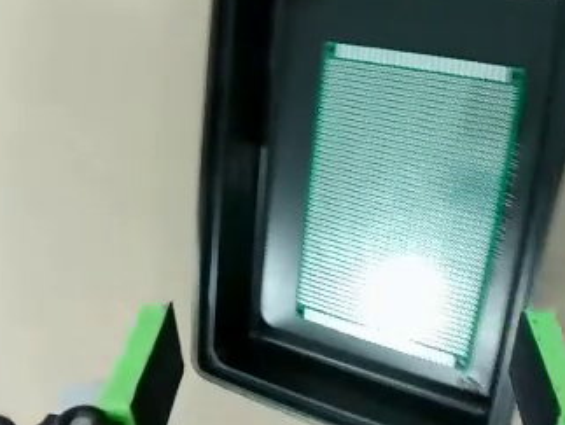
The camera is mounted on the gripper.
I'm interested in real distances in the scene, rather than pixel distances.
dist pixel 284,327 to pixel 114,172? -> Taking depth into account, pixel 284,327 and pixel 114,172 are 12.3 cm apart.
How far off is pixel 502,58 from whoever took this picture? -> In this image, the depth of pixel 502,58 is roughly 20.4 cm.
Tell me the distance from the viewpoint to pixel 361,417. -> Pixel 361,417 has a depth from the camera of 23.8 cm.
